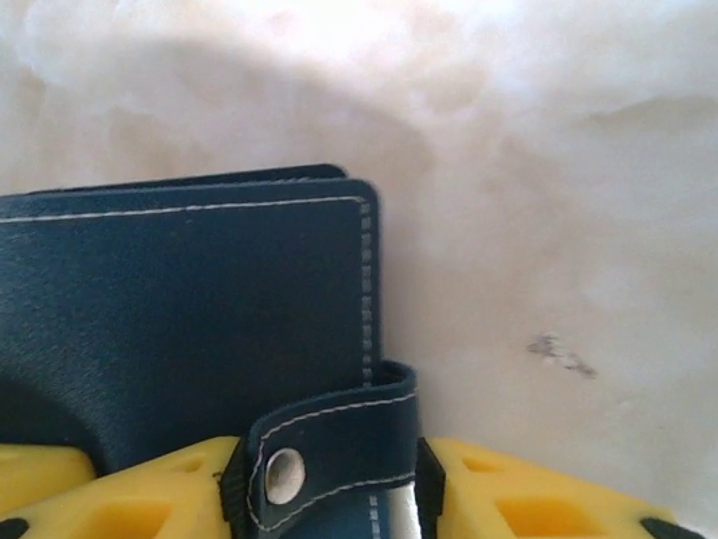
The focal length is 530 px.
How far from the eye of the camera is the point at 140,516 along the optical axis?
0.233 ft

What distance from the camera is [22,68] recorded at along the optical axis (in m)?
0.14

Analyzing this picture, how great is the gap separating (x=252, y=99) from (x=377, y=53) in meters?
0.03

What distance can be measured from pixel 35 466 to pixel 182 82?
8.8cm

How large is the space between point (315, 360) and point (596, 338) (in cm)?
5.3

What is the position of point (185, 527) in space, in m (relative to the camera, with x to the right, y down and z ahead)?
(-0.021, 0.031, 0.063)

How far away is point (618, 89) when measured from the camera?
9.7cm

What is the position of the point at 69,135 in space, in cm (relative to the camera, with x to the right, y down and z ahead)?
(-7.8, -3.6, 13.7)

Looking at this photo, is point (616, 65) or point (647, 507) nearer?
point (647, 507)

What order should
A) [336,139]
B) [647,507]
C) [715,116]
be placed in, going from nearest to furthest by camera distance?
[647,507]
[715,116]
[336,139]

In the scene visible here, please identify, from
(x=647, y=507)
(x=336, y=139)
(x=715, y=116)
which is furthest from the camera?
(x=336, y=139)

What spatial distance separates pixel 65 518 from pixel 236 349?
0.121 ft

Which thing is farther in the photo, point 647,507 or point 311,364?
point 311,364

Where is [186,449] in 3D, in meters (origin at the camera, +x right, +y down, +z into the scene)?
(-0.027, 0.028, 0.082)

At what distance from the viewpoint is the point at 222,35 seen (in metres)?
0.12

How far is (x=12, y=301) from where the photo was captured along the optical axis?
0.09 m

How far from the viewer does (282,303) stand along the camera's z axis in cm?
9.4

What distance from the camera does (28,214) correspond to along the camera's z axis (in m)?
0.08

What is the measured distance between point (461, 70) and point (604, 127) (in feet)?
0.09

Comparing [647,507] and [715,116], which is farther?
[715,116]

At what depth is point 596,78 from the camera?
9.8 cm

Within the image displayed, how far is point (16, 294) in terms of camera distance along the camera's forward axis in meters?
0.09

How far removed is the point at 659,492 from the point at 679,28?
3.31 inches
